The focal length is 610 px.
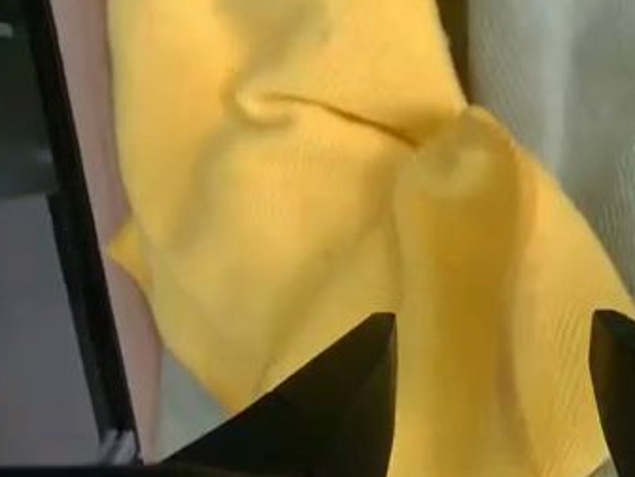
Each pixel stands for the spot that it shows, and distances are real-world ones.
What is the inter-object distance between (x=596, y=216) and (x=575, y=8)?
0.186 ft

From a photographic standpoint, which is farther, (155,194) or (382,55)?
(155,194)

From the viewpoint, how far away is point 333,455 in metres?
0.067

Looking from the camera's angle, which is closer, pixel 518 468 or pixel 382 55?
pixel 518 468

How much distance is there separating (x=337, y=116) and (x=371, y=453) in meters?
0.103

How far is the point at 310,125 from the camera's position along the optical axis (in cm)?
16.8

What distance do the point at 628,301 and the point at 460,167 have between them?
5.0 centimetres

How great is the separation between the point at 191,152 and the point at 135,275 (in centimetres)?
11.5

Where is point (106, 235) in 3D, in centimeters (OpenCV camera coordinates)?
(-9.4, -0.1, 30.4)

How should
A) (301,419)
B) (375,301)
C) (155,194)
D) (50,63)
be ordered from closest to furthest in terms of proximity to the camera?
(301,419)
(375,301)
(155,194)
(50,63)

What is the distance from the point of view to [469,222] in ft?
0.445

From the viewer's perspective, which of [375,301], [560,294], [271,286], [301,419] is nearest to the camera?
[301,419]

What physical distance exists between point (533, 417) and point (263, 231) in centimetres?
8.7

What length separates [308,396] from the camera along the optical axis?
0.245ft

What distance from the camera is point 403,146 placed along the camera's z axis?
0.162 metres

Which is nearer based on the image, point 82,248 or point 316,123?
point 316,123

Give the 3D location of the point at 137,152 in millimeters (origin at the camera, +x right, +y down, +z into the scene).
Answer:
(-53, -26, 201)

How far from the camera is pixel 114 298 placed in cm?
30.7

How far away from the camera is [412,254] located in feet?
0.462

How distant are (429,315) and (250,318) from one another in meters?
0.061

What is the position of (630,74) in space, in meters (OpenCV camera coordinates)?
(0.081, -0.043, 0.148)

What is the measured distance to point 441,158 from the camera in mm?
139

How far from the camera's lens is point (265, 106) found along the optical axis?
174 millimetres
